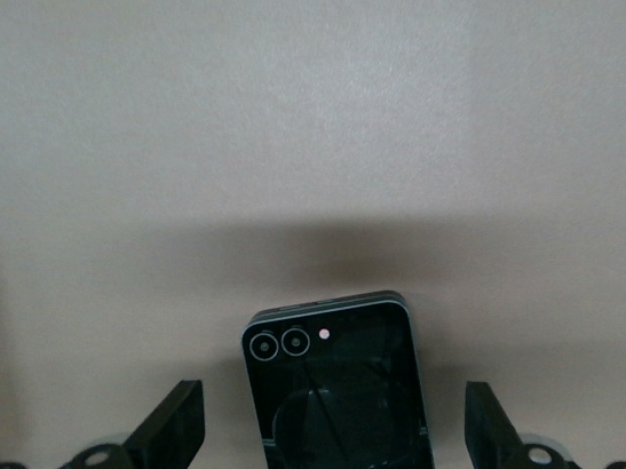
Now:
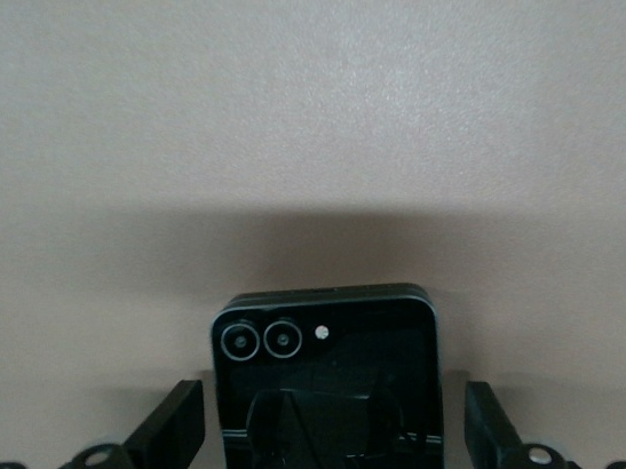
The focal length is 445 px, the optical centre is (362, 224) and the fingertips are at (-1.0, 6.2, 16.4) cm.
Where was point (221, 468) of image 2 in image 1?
[260, 457]
